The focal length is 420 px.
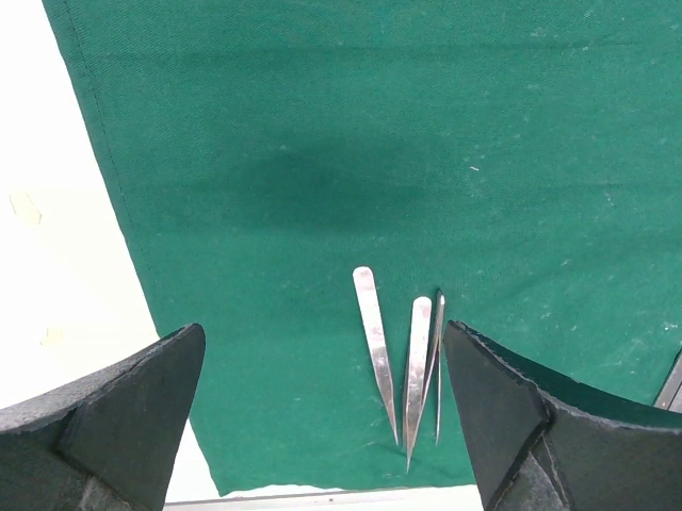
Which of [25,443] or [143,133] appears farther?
[143,133]

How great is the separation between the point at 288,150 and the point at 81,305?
14.4 centimetres

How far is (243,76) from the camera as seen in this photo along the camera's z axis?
0.531 ft

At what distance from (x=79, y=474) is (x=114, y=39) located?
0.149 m

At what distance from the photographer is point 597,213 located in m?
0.197

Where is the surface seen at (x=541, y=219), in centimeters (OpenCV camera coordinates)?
(9.3, -1.9, 19.8)

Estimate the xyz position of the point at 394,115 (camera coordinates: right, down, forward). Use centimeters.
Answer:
(1.9, -5.9, 17.2)

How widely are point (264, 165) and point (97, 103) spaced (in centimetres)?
7.0

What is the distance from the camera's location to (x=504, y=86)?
167mm

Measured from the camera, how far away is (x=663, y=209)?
19.7 centimetres

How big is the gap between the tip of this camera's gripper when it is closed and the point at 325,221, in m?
0.064

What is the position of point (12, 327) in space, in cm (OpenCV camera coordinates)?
(-18.7, 3.8, 22.8)

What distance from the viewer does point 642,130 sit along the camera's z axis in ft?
0.582

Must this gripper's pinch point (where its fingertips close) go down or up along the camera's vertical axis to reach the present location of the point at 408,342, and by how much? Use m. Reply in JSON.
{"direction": "down", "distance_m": 0.023}

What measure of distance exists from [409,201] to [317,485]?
235mm

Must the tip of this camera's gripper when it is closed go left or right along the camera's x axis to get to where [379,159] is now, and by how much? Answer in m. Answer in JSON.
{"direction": "right", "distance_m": 0.022}

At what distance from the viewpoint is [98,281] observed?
8.37 inches

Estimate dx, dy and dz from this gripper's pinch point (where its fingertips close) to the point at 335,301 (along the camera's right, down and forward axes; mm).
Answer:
(1, -2, 73)

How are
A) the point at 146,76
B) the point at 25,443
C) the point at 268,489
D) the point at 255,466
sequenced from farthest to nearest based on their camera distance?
the point at 268,489, the point at 255,466, the point at 146,76, the point at 25,443

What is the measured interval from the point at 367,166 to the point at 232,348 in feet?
0.423

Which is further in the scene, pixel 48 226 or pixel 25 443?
pixel 48 226

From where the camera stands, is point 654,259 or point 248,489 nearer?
point 654,259

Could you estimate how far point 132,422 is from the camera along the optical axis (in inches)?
3.80

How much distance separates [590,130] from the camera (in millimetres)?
177

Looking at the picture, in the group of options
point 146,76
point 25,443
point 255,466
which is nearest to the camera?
point 25,443

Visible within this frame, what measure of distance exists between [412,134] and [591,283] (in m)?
0.129

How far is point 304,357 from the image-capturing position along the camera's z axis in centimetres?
24.1
